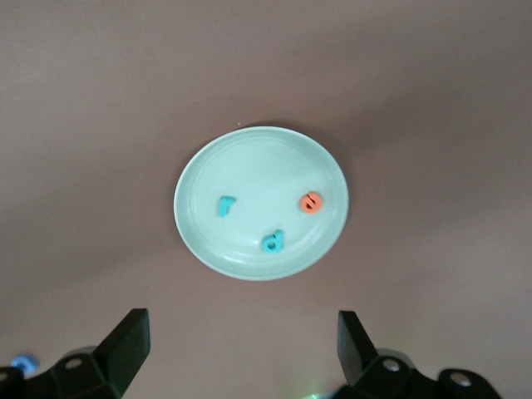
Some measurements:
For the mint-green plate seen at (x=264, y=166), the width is 197 mm.
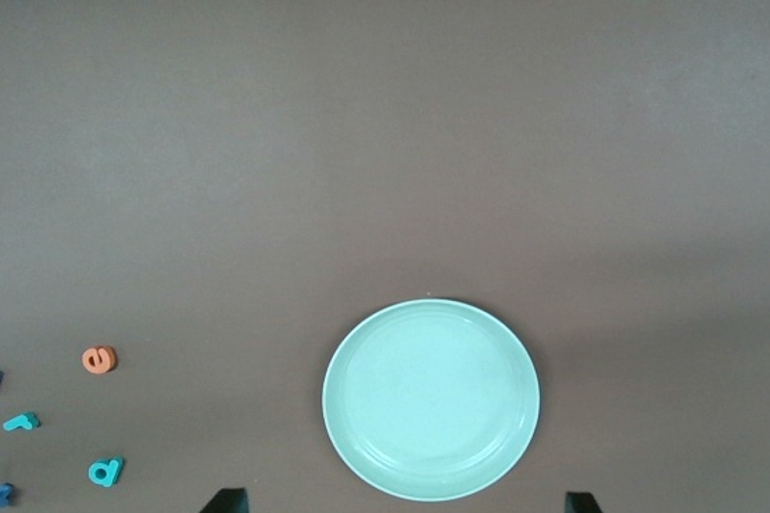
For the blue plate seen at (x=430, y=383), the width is 198 mm.
